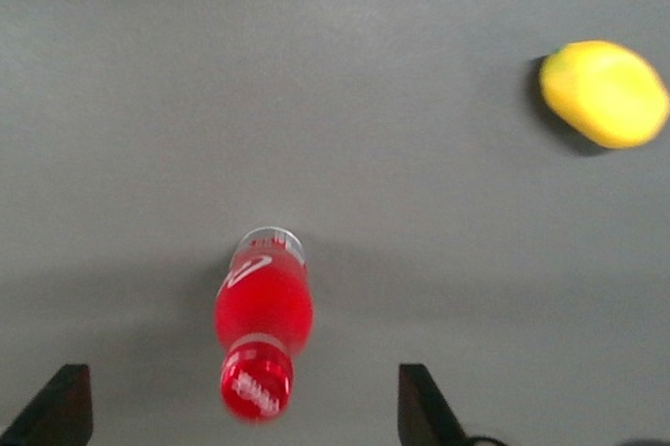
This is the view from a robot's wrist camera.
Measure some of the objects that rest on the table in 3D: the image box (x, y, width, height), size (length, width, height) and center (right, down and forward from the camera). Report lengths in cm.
- red bottle: [215, 227, 98, 195]; [4.4, 3.8, 18.5]; [-3.6, 3.5, 27.4] cm

